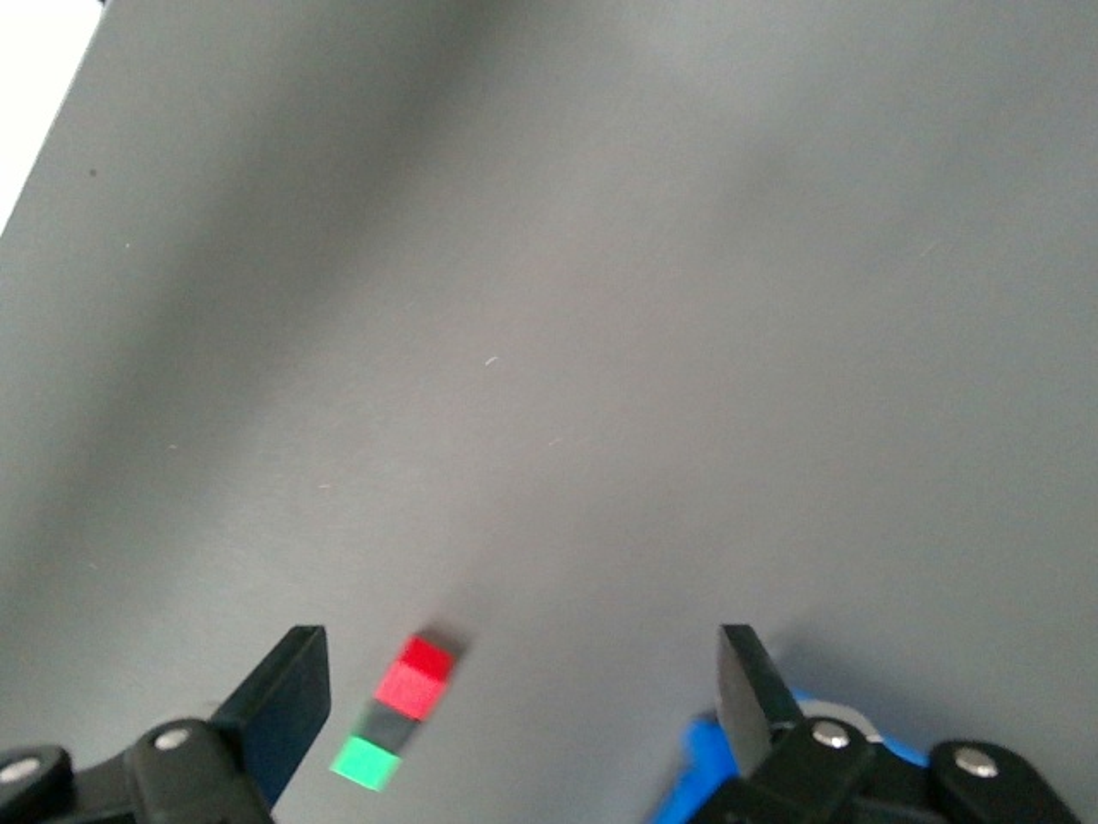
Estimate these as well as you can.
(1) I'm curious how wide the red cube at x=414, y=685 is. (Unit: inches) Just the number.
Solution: 1.6
